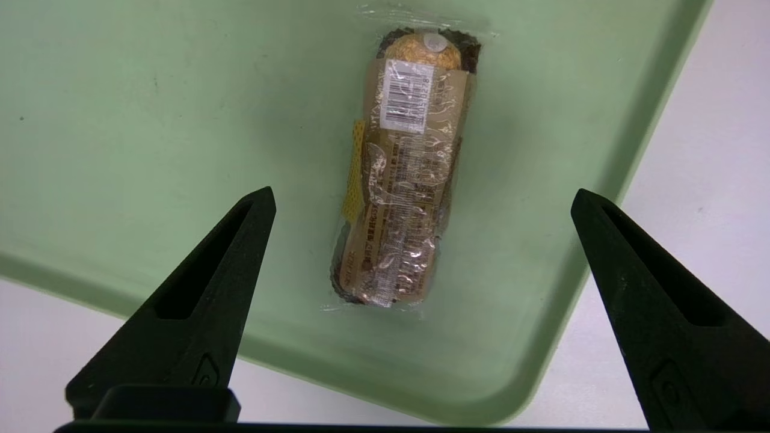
What does the food seen at (x=400, y=181) measure lengthwise? Round it.
about 11 cm
how wide would u say the food seen at (x=400, y=181) is
Round it.
about 4 cm
The food seen at (x=400, y=181) or the green tray seen at (x=121, y=121), which one's closer?
the food
